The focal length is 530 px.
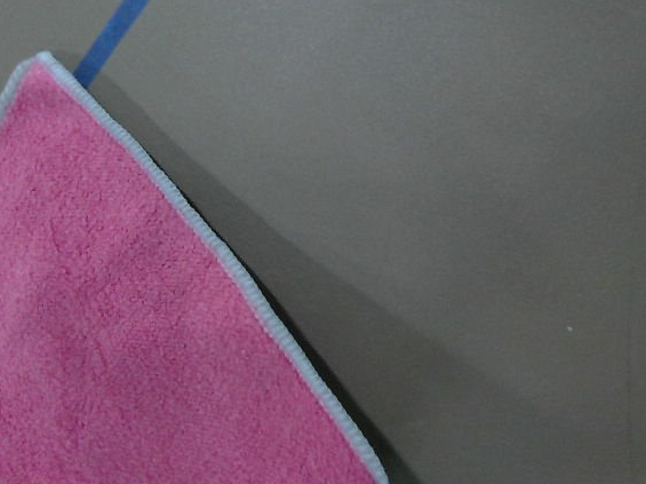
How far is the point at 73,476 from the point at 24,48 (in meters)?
0.185

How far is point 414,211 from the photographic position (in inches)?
7.12

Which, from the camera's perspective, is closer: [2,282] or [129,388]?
[129,388]

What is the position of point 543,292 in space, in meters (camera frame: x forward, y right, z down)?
(0.168, 0.071, 0.016)

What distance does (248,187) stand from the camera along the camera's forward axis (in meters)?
0.202

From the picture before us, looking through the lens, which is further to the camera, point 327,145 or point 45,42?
point 45,42

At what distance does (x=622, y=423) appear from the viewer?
16.1 cm

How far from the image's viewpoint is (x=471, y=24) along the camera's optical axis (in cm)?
17.3

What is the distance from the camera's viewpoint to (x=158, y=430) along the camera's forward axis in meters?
0.210

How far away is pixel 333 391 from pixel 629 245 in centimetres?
11.0

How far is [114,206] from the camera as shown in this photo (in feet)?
0.717

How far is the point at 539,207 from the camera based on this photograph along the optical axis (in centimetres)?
16.8

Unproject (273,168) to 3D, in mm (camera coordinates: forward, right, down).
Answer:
(198, -18, -27)

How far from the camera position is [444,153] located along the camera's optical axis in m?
0.177

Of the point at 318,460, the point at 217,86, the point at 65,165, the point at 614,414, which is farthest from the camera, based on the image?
the point at 65,165

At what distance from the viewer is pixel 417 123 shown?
0.180 m

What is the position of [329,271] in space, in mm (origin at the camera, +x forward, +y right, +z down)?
(192, 3, 11)

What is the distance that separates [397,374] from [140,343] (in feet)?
0.334

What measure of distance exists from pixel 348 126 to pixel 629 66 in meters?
0.091

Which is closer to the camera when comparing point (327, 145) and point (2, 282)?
point (327, 145)

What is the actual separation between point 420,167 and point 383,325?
0.185ft

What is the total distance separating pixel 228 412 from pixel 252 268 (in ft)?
0.179

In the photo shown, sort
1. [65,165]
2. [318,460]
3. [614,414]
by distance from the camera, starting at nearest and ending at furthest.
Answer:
[614,414] → [318,460] → [65,165]
